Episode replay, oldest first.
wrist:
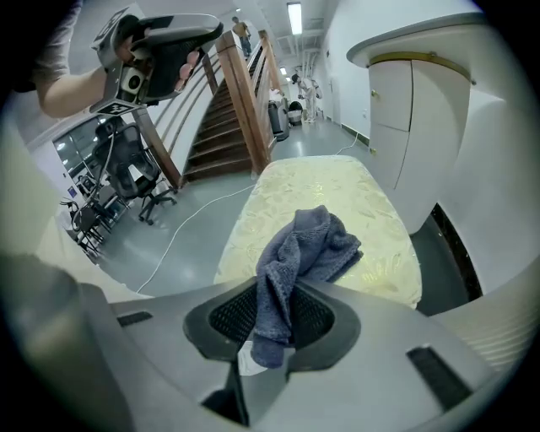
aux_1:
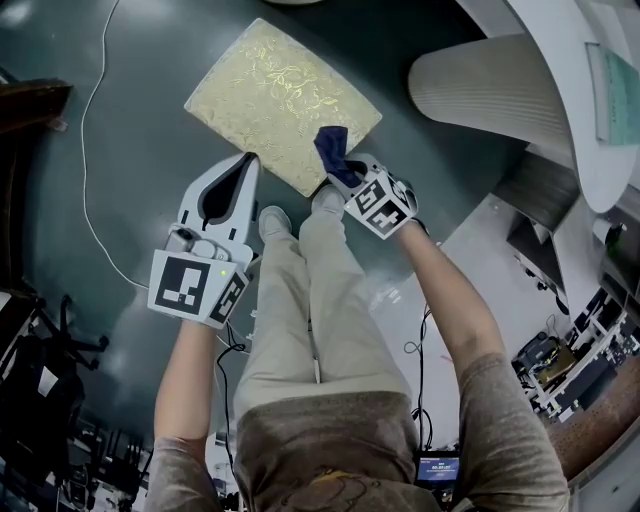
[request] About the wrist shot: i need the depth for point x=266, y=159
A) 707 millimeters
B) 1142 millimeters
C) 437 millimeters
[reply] B) 1142 millimeters
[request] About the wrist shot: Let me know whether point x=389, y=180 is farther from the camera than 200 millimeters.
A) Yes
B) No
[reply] A) Yes
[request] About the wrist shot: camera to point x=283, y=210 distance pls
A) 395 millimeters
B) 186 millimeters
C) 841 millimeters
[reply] B) 186 millimeters
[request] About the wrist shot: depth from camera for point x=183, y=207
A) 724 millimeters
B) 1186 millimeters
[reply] B) 1186 millimeters
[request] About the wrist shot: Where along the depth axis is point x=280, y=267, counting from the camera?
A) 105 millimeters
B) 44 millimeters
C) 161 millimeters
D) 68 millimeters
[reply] D) 68 millimeters
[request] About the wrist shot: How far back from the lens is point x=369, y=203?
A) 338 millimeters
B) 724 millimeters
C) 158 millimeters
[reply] C) 158 millimeters
